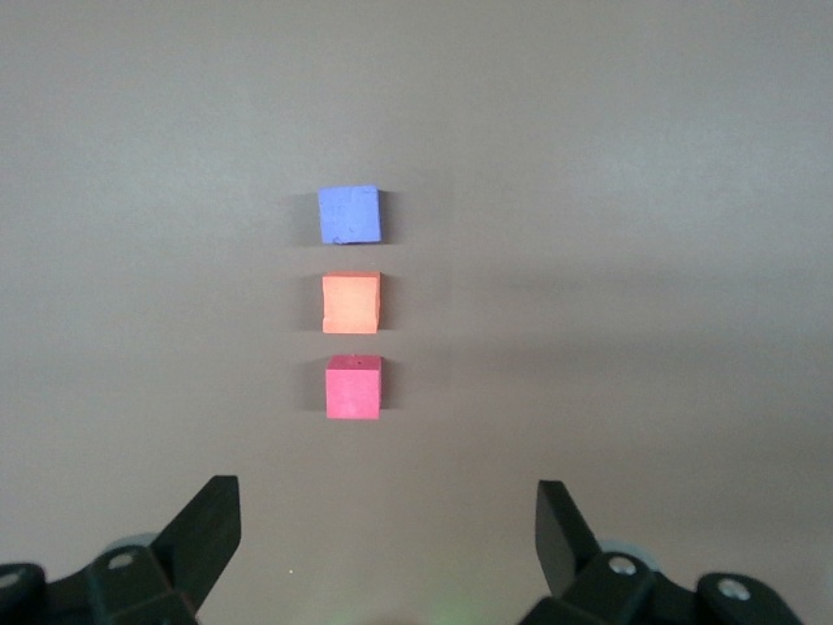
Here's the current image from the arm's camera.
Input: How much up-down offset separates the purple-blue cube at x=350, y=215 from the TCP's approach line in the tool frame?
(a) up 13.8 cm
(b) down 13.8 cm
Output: a
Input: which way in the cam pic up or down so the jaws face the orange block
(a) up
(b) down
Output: a
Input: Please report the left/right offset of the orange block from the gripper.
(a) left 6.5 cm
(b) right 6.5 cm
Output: a
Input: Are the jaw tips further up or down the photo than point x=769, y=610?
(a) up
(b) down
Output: a
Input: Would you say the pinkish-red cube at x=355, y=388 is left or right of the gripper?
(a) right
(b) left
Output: b
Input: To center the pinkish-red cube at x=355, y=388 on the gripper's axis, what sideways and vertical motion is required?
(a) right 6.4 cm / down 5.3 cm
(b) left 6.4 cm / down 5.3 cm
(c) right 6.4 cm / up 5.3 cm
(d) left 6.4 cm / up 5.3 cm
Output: b
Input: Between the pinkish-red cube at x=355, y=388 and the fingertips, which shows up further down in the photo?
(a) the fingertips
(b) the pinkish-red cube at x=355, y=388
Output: a
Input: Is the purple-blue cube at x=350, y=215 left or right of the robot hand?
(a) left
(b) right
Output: a
